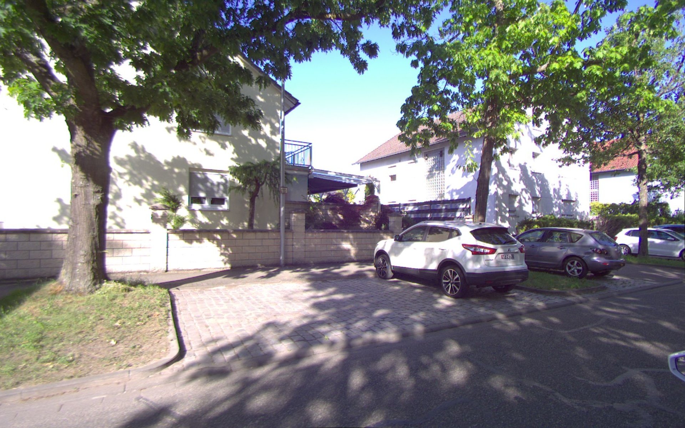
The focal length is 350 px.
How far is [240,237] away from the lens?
34.8 ft

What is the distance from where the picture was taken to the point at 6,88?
524 centimetres

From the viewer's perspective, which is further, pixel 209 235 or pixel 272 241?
pixel 272 241

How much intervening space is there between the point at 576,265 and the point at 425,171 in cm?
1562

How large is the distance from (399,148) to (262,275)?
20063 millimetres

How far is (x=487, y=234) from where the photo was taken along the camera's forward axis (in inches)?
292

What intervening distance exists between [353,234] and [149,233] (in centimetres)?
639

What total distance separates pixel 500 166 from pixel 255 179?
49.3 feet

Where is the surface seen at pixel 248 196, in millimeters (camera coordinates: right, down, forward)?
(-3580, -706, 12964)

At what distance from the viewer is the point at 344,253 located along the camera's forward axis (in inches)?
487

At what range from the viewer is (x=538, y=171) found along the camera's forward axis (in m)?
23.0

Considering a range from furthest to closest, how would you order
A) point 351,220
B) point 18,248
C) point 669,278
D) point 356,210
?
point 351,220
point 356,210
point 669,278
point 18,248

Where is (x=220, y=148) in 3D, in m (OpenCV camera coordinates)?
(-4.58, -2.41, 12.94)

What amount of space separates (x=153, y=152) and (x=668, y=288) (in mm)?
15424

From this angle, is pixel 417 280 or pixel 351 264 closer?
pixel 417 280

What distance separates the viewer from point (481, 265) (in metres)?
7.09

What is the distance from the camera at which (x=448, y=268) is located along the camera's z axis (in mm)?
7724

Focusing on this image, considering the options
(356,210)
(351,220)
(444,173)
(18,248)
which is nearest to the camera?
(18,248)

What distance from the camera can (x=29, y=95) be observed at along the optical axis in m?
5.19

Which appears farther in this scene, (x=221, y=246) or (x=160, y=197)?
(x=160, y=197)

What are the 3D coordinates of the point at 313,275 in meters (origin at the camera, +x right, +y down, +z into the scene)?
(-0.85, 1.52, 9.43)

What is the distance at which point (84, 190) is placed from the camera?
19.3ft

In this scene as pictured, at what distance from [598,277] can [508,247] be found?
492 centimetres
